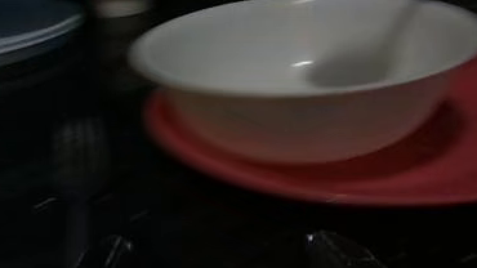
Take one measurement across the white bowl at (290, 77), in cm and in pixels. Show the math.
Actual span ≈ 12.5 cm
Edge pixels: (148, 77), (449, 77)
Span in pixels = 449 - 148 = 301 px
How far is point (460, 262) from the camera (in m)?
0.186
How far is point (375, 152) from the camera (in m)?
0.250
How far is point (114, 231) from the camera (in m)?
0.222
